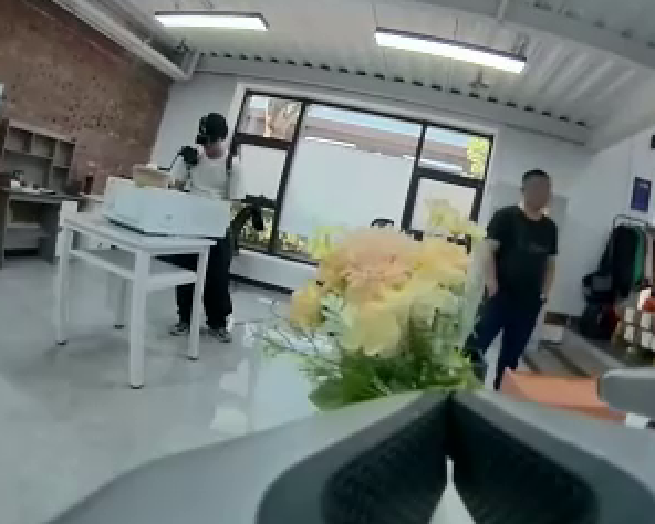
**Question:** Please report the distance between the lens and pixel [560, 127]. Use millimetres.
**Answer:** Depth: 3168 millimetres.

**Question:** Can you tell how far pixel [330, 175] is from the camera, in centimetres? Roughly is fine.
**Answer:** About 431 centimetres.

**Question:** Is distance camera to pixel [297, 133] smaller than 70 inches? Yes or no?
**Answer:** no

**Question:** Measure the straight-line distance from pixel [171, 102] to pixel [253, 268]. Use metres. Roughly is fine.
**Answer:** Somewhere around 2.71 metres.

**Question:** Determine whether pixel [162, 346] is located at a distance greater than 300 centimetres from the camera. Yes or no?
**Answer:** no

